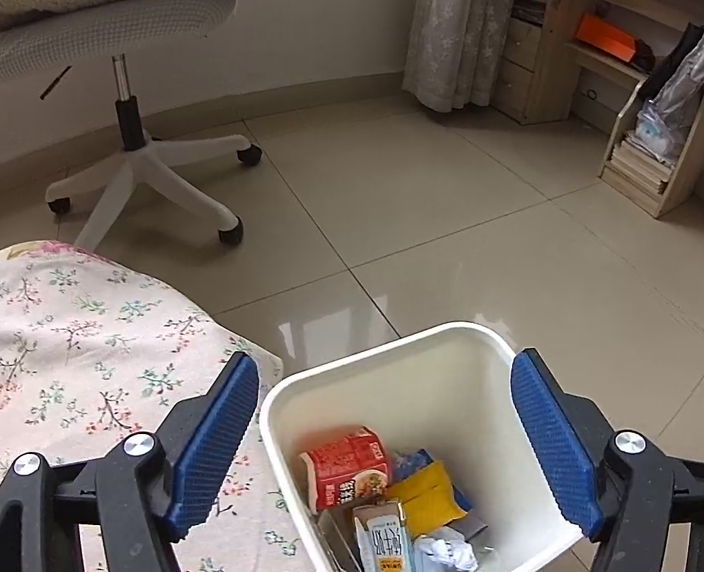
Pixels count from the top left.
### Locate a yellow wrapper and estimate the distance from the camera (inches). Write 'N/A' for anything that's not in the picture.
(x=428, y=497), 16.6 inches

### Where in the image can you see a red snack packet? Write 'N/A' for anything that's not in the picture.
(x=346, y=467)

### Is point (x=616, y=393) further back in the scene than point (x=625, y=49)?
No

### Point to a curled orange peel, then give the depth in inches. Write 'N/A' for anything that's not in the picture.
N/A

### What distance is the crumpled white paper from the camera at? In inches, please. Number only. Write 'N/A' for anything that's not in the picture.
14.3

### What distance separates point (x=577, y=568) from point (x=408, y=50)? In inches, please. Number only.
56.1

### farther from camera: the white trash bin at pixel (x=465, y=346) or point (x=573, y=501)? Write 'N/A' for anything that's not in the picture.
white trash bin at pixel (x=465, y=346)

